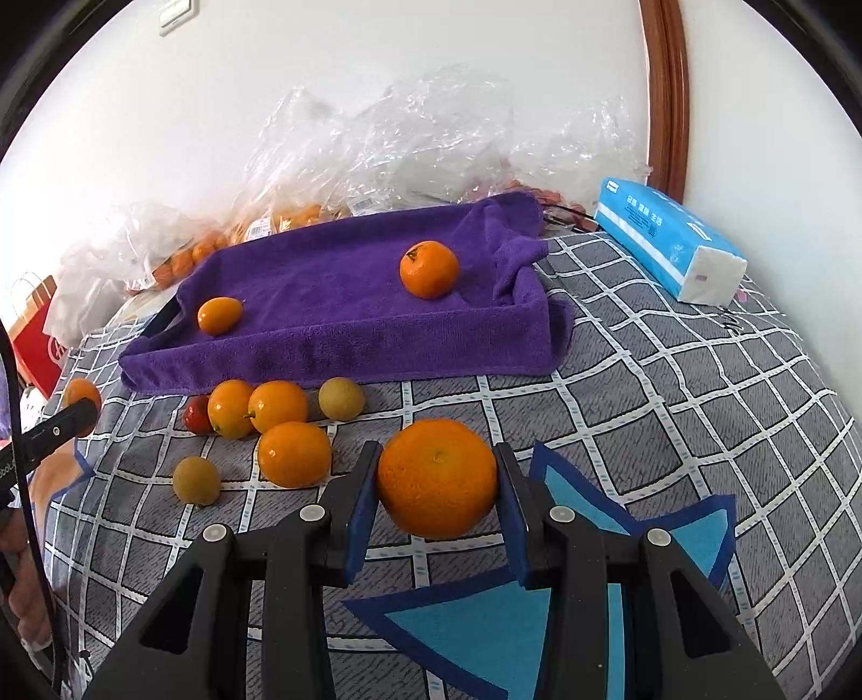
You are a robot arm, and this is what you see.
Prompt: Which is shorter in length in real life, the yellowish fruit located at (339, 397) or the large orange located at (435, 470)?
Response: yellowish fruit

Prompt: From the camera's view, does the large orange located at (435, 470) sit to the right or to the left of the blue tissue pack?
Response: left

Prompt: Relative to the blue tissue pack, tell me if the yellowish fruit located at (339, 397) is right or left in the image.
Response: left

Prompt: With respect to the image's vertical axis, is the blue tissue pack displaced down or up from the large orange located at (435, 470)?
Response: up

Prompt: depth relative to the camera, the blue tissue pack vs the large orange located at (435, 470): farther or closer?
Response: farther

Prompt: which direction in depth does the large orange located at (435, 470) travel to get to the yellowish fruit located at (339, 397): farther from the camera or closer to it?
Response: farther

